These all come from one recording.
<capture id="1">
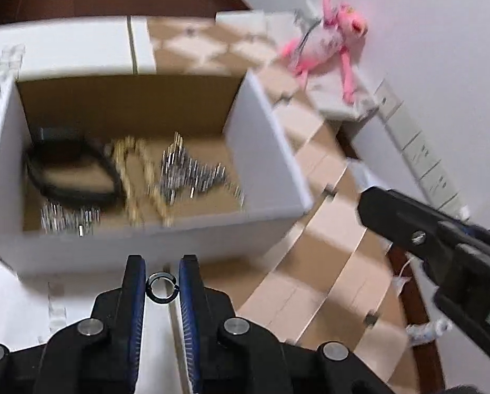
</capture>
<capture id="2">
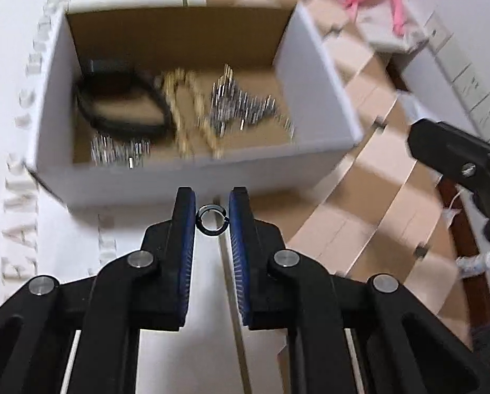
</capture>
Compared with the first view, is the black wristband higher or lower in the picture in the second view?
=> higher
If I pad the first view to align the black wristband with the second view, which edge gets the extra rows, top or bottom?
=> bottom
